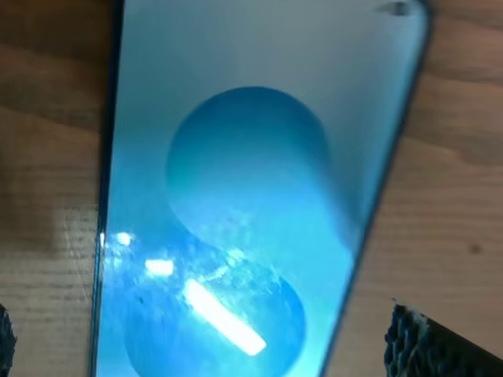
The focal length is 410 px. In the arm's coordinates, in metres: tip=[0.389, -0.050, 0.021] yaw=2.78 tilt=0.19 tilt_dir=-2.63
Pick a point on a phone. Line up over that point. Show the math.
Phone: pixel (267, 53)
Where the gripper would land: (192, 273)
Gap right in the picture ≈ 0.019 m
Gap up in the picture ≈ 0.063 m
Picture right, in the arm's axes = (cos(yaw), sin(yaw)) = (cos(2.78), sin(2.78)) = (-0.935, 0.354)
Picture up, in the arm's axes = (-sin(yaw), cos(yaw)) = (-0.354, -0.935)
Move = gap right · picture right + gap up · picture up = 0.019 · (-0.935, 0.354) + 0.063 · (-0.354, -0.935) = (-0.040, -0.052) m
Goal = tip + move = (0.389, -0.050) + (-0.040, -0.052) = (0.349, -0.102) m
Length of the move = √((-0.040)² + (-0.052)²) = 0.066 m
Lined up before moving (within 0.02 m)? 0.066 ≥ 0.02, so no
